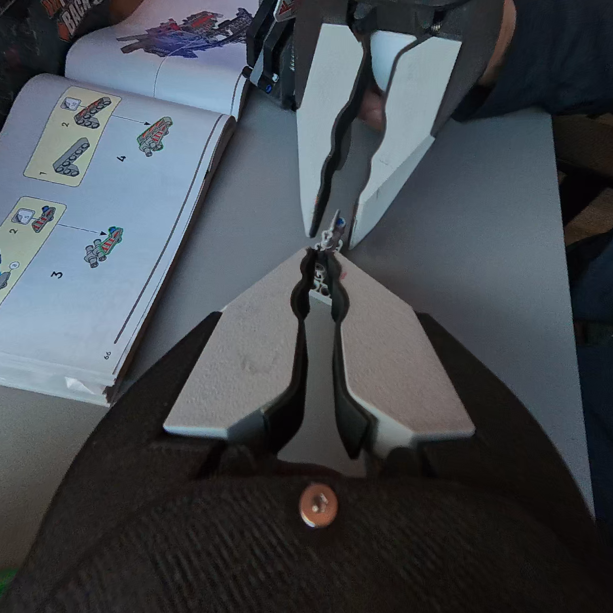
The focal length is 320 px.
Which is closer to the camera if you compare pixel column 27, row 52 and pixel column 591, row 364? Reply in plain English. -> pixel column 27, row 52
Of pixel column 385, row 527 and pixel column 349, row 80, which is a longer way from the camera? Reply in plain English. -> I think pixel column 349, row 80.
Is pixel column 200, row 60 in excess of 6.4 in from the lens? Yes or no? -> yes
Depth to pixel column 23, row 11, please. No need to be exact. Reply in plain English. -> It's roughly 7 in from the lens.
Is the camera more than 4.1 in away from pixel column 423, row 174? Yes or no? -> yes
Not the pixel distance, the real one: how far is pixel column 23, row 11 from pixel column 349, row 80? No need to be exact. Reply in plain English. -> Just about 8 in.
